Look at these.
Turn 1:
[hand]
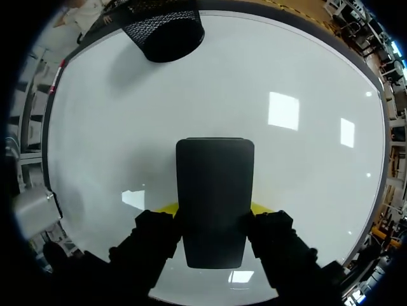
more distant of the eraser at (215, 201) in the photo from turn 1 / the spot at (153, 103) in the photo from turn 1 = spot at (153, 103) in the photo from turn 1
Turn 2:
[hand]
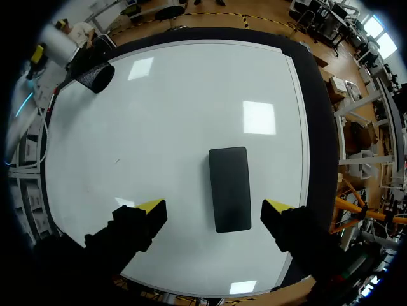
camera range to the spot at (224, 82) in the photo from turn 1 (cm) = 12.0
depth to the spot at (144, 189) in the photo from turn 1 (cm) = 13.3
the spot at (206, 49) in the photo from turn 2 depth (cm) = 21.6
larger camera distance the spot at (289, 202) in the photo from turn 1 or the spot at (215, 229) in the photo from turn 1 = spot at (289, 202) in the photo from turn 1
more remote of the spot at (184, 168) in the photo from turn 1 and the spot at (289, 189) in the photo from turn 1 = spot at (289, 189) in the photo from turn 1
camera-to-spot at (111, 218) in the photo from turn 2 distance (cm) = 19.4
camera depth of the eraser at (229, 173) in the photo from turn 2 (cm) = 15.4
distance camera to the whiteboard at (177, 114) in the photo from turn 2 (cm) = 20.4
